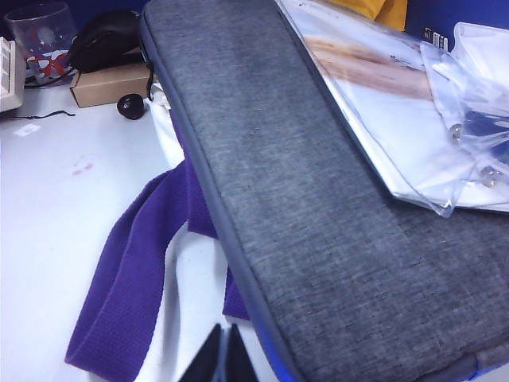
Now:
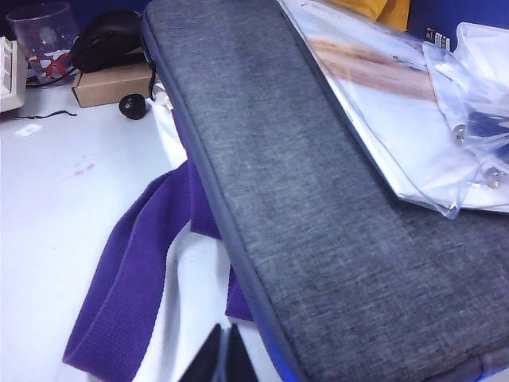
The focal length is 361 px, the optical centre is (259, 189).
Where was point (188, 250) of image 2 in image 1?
[186, 249]
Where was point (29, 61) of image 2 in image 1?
[28, 61]
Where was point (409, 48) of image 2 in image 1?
[407, 48]
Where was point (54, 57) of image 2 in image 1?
[52, 57]
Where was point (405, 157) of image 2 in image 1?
[400, 157]
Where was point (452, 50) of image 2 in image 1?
[449, 50]
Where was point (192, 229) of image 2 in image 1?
[189, 229]
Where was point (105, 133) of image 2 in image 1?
[103, 133]
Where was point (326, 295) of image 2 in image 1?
[321, 294]
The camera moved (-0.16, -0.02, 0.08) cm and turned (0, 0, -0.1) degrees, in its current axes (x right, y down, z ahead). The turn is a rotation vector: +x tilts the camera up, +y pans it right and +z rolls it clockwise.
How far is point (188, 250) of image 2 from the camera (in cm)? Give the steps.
Match in image 1: (186, 249)
Lens distortion: small
Without the rotation = (186, 249) rotated by (0, 0, 0.1) degrees = (186, 249)
Parallax in x = 186 − 188 = -2 px, too small to triangulate
Estimated depth ≈ 26.6 cm
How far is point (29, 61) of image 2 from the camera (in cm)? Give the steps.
Match in image 1: (28, 61)
Lens distortion: small
Without the rotation = (28, 61) rotated by (0, 0, 0.1) degrees = (28, 61)
Parallax in x = 28 − 29 = -1 px, too small to triangulate
Estimated depth ≈ 49.6 cm
